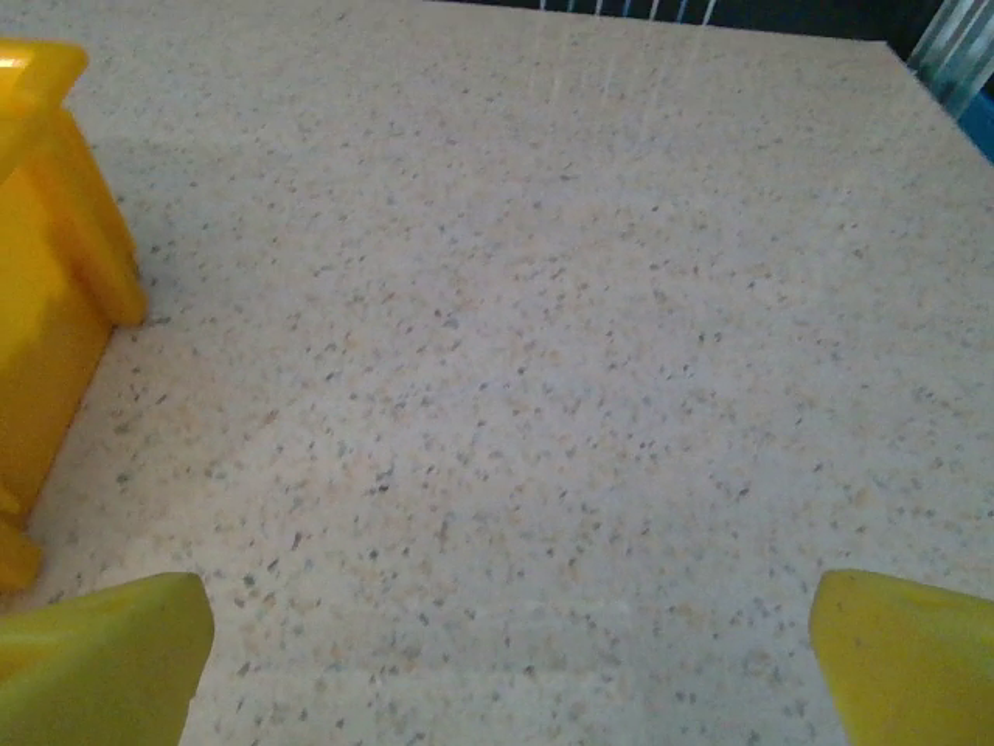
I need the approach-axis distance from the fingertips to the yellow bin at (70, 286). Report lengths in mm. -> 102 mm from the fingertips.
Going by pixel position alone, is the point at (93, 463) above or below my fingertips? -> In the image, the point at (93, 463) is above the fingertips.
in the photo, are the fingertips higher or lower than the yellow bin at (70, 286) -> The fingertips are lower in the photo.
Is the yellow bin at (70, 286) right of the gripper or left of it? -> I'm going with left.
